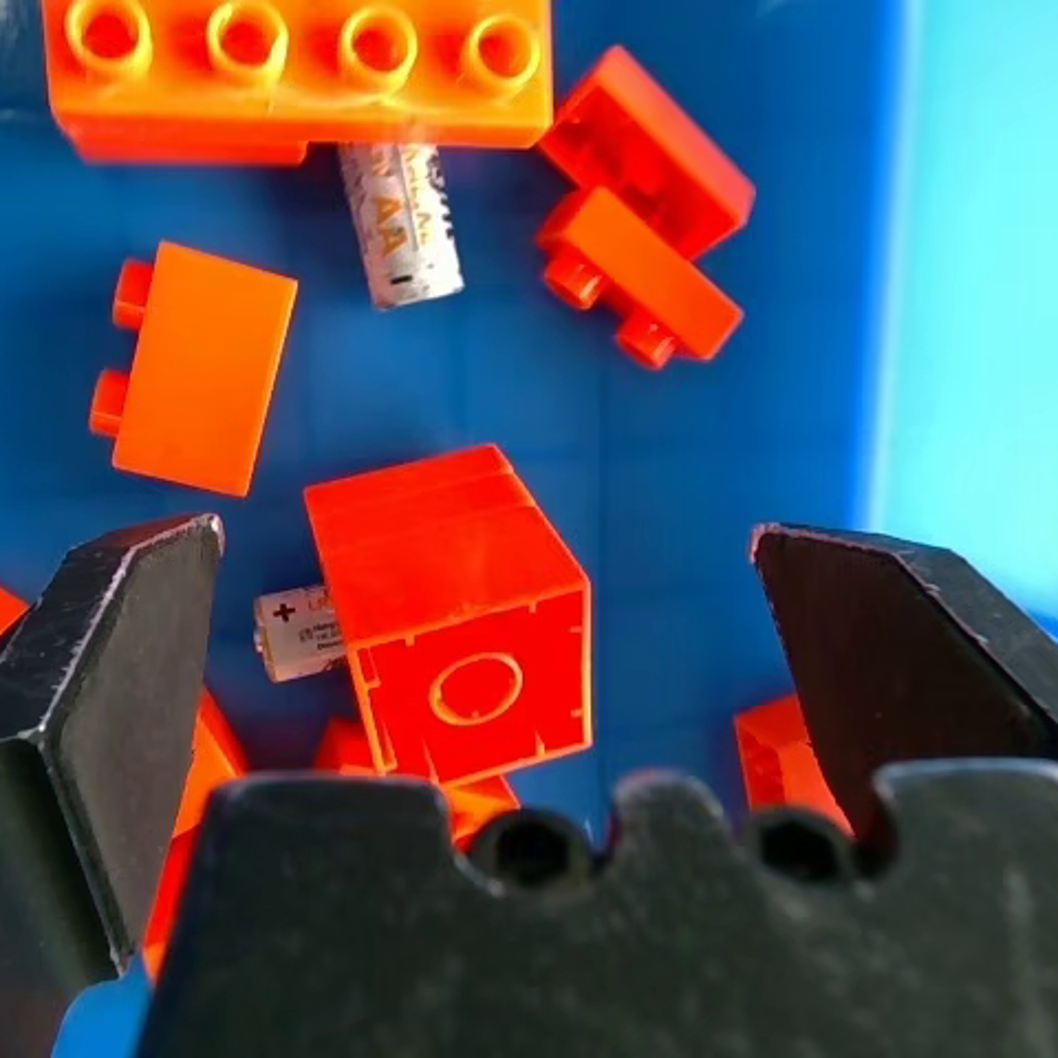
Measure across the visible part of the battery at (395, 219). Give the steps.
True size ≈ 1.3 cm
Opposite edges: (357, 228), (448, 209)
Size in pixels = √((448 - 357)² + (228 - 209)²) = 93 px
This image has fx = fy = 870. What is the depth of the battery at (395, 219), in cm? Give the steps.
Depth = focal length · true size / size in pixels = 870 · 1.3 / 93 = 12.2 cm
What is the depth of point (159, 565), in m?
0.087
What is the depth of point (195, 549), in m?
0.105
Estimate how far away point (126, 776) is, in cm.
7.3
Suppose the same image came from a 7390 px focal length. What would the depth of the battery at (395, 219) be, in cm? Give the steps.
Depth = focal length · true size / size in pixels = 7390 · 1.3 / 93 = 103.3 cm
